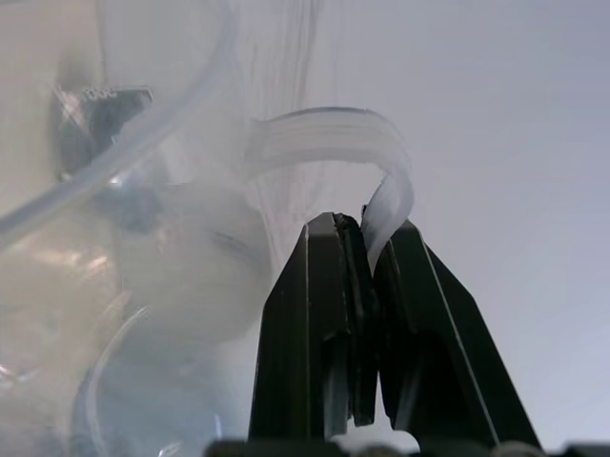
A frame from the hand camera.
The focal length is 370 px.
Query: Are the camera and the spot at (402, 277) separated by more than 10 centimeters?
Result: Nope.
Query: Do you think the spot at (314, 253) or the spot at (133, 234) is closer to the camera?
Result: In the depth comparison of the spot at (314, 253) and the spot at (133, 234), the closer one is the spot at (314, 253).
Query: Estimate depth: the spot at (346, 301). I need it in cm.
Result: The z-distance from the camera to the spot at (346, 301) is 6.1 centimeters.
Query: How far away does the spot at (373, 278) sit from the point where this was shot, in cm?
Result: From the lens, the spot at (373, 278) is about 6.7 centimeters away.
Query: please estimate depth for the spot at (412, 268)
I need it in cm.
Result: In this image, the depth of the spot at (412, 268) is roughly 6.3 centimeters.
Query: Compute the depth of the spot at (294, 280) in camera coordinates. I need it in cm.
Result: Measured from the camera, the spot at (294, 280) is 6.5 centimeters away.
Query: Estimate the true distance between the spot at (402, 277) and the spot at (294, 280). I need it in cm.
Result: The distance from the spot at (402, 277) to the spot at (294, 280) is 1.8 centimeters.
